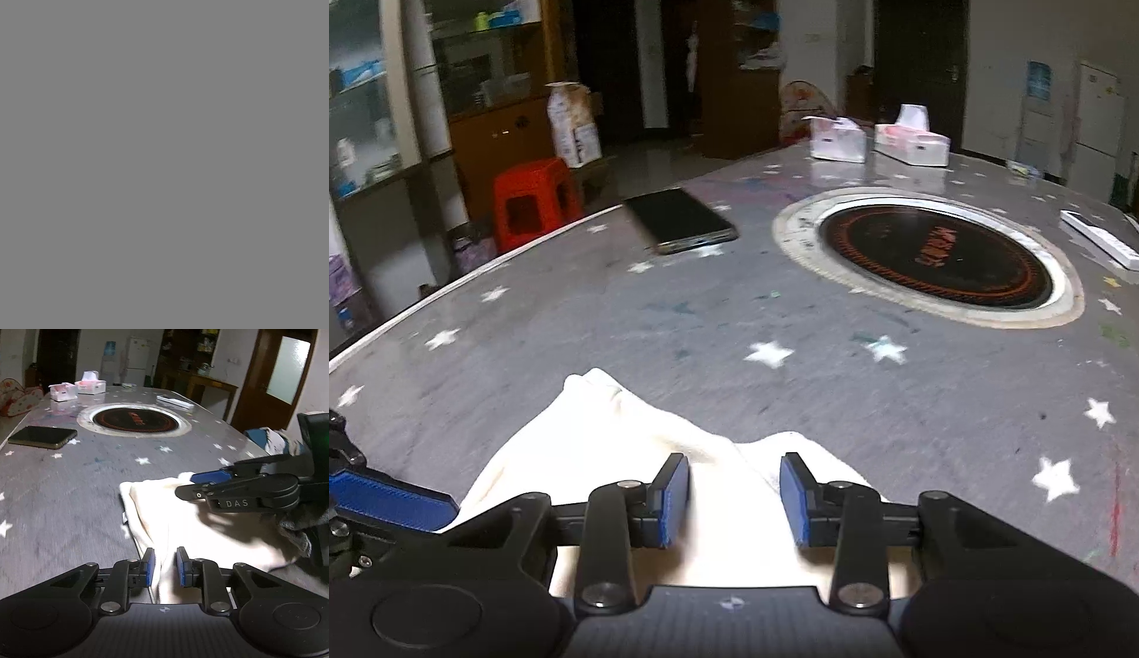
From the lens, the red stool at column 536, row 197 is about 171.7 cm away.
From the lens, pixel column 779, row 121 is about 395.5 cm away.
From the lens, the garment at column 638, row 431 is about 16.7 cm away.
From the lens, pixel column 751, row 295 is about 29.9 cm away.
